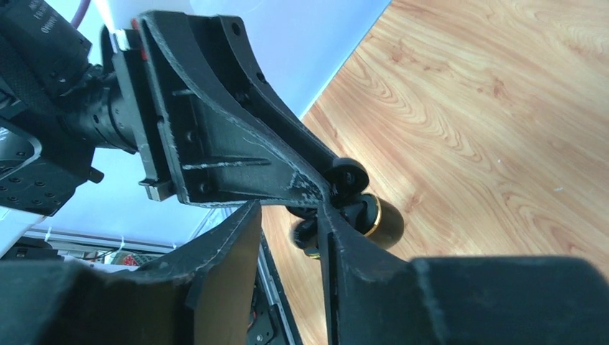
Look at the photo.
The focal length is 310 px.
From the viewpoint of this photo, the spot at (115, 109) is 184 millimeters away.
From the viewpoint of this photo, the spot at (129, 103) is 162 millimeters away.
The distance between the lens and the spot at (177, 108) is 160 millimeters.
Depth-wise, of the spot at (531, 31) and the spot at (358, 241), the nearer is the spot at (358, 241).
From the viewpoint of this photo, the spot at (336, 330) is 96 millimeters away.
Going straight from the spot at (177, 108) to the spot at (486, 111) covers 380 millimeters.
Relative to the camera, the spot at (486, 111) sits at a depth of 389 millimeters.
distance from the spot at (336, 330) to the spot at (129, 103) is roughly 148 millimeters
